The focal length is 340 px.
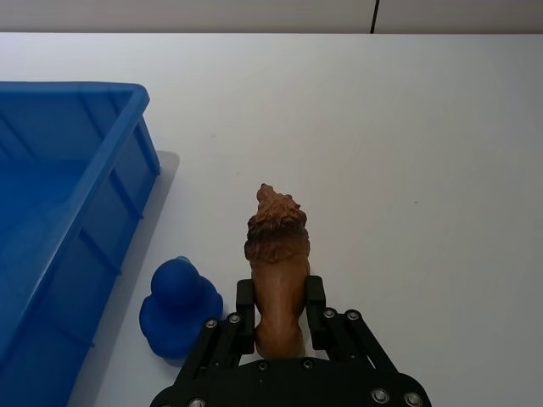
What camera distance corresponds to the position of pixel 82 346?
191 millimetres

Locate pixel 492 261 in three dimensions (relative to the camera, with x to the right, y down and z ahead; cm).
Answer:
(15.3, 4.0, 22.9)

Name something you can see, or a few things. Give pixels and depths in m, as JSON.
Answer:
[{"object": "dark brown doll", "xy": [276, 246], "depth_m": 0.164}]

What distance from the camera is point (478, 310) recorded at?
20.8 cm

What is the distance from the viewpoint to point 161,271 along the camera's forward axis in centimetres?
17.9

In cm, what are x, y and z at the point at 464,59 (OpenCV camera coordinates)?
(22.7, -16.9, 38.7)

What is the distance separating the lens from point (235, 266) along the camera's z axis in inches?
9.16

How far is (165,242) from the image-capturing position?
0.25 m

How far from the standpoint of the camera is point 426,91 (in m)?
0.35

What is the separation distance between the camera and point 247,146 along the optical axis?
0.31 m

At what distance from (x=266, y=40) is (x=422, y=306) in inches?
14.35

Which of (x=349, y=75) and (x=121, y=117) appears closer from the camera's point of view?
(x=121, y=117)

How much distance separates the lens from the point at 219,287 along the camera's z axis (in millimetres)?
222

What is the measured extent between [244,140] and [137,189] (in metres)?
0.11

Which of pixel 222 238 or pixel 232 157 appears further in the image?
pixel 232 157

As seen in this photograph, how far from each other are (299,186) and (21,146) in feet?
0.78

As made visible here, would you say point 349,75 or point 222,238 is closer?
point 222,238

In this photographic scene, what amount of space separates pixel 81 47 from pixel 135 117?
0.965 ft
